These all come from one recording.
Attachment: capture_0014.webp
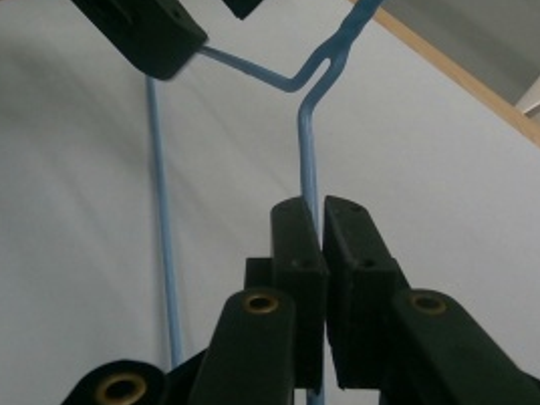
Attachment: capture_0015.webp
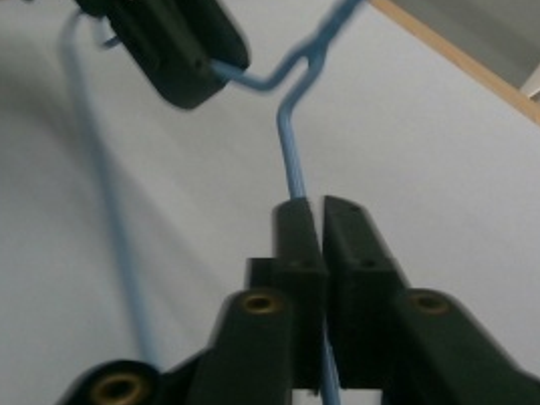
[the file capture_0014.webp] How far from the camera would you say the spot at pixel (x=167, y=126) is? The spot at pixel (x=167, y=126) sits about 27 centimeters away.
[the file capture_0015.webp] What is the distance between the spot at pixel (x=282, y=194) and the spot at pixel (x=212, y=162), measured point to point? Just about 4 centimeters.
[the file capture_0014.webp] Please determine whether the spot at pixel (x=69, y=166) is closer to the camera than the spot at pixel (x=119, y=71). Yes.
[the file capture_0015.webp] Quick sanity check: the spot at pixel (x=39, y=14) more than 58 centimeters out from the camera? No.
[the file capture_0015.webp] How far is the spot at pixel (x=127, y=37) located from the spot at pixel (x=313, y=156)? About 15 centimeters.
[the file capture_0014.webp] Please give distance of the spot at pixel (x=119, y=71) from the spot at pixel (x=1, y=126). I'd say 9 centimeters.
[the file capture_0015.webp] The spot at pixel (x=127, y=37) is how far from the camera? It's 15 centimeters away.
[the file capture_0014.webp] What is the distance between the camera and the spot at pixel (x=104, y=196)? Estimated at 22 centimeters.
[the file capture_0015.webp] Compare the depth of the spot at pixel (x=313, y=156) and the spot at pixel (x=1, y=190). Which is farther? The spot at pixel (x=313, y=156).
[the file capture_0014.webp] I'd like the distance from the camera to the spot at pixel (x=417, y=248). That's 26 centimeters.
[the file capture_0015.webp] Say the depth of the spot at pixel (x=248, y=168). 26 centimeters.
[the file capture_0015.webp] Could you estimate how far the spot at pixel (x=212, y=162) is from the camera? 25 centimeters or so.
